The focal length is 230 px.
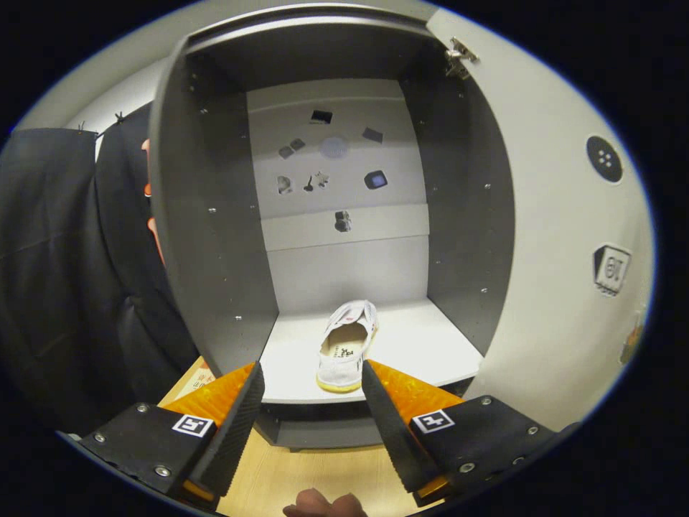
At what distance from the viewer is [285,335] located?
1.254 feet

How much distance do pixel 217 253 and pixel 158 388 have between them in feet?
3.125

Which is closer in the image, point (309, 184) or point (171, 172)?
point (171, 172)

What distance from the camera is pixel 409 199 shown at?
450 mm

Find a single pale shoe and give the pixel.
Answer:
(345, 346)

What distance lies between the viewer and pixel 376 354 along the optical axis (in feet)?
1.035

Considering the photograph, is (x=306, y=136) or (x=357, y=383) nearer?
(x=357, y=383)

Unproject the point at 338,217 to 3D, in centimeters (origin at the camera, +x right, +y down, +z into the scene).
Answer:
(-1.0, -9.0, 44.2)

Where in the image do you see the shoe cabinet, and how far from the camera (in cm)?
[351, 216], 44.5 cm

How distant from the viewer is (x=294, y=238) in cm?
44.4

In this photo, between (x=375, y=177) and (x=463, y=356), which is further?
(x=375, y=177)

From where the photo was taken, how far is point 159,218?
0.156 metres

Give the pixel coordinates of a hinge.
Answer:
[460, 57]

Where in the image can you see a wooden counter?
(307, 474)

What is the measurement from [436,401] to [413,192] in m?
0.439

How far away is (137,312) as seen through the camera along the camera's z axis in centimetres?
64.2

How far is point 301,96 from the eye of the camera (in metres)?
0.381

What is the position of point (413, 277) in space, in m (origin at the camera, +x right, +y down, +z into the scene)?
(0.145, 0.044, 0.481)

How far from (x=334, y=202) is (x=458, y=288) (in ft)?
0.938

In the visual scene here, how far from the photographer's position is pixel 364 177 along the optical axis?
0.435 meters

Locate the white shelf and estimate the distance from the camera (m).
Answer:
[422, 351], 0.310 m

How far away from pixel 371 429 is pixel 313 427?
11.1 cm
